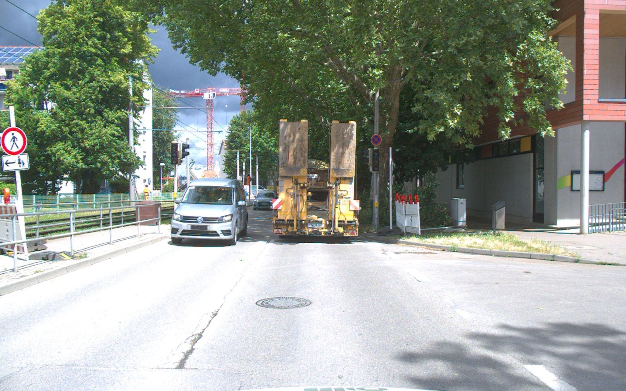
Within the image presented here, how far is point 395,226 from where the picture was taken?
20.2 meters

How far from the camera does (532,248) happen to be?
12.9m

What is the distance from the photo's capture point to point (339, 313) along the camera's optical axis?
22.2 feet

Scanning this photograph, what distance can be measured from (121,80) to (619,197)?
33.7 metres

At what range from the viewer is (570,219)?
20712mm

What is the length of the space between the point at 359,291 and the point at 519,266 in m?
4.41

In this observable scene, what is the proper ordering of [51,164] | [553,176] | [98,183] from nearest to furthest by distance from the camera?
[553,176], [51,164], [98,183]

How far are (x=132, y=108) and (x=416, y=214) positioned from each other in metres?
27.8

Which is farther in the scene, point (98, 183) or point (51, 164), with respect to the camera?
point (98, 183)

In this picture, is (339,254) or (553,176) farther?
(553,176)

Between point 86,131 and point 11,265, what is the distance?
29.6 m

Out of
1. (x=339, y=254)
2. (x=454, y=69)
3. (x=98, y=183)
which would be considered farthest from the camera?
(x=98, y=183)

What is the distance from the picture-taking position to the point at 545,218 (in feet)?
70.6

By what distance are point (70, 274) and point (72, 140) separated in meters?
30.4

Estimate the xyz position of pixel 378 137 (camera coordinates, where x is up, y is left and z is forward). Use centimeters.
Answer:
(202, -233, 2041)

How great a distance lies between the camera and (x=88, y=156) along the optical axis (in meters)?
38.5

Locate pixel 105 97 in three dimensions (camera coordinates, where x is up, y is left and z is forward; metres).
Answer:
(6.90, 16.29, 40.36)

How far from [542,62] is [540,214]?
910 cm

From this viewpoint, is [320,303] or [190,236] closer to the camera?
[320,303]

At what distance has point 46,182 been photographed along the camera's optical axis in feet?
122

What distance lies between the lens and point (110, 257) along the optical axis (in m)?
11.1

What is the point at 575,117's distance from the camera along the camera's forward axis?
1770 centimetres

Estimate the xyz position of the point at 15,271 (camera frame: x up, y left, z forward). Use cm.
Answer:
(-125, 496, 863)
